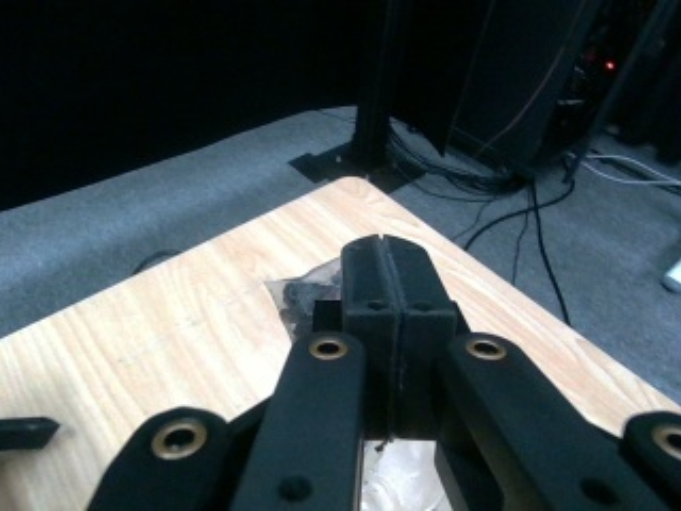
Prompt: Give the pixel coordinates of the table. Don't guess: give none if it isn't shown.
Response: [147, 328]

